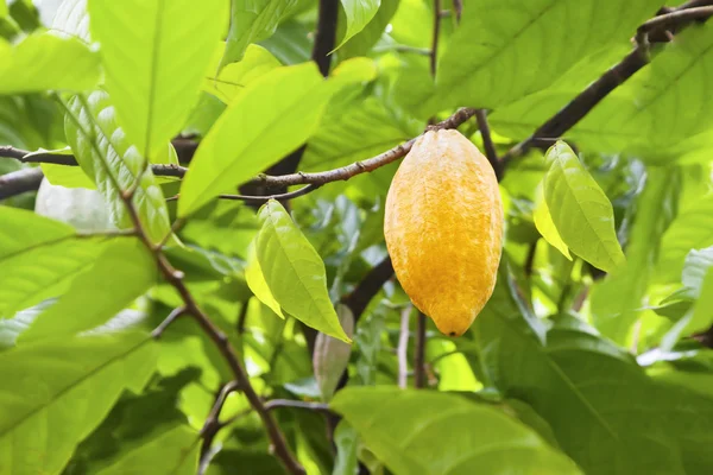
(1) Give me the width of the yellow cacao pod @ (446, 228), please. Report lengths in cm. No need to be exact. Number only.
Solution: 9
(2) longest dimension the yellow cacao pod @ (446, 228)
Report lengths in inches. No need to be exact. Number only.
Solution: 6
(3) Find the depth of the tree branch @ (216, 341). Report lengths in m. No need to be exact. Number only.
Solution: 0.89
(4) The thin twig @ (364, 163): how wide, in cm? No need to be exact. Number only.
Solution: 1
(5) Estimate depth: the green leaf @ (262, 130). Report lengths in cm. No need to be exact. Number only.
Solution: 66
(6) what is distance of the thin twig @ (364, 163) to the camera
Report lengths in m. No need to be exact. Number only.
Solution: 0.81
